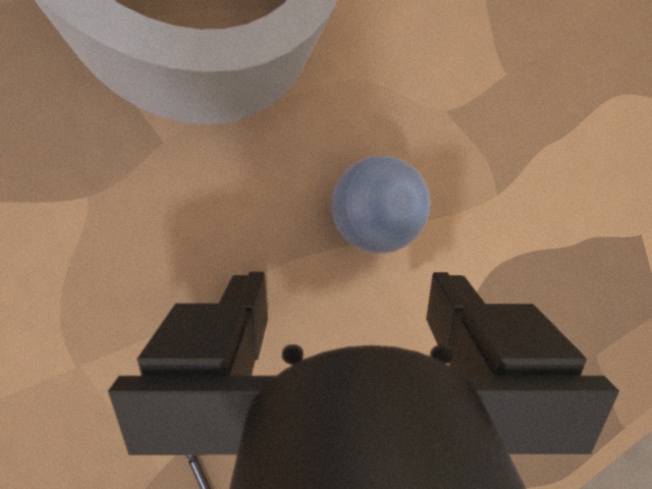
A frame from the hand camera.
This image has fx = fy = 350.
Measured against the claw, the ball lies right.
The fingertips would come level with the point at (262, 5) after a forward move of 2in.
Pointing the fingers straight at the point at (536, 213) calls for a shift of 4in right and 1in up.
To line up with the point at (104, 170), the gripper must shift left.
Getting the TCP in line with the point at (262, 5) takes 1in left and 4in up.
The vertical component of the point at (104, 170)'s offset from the gripper axis, in the wrist image, is 2in up.
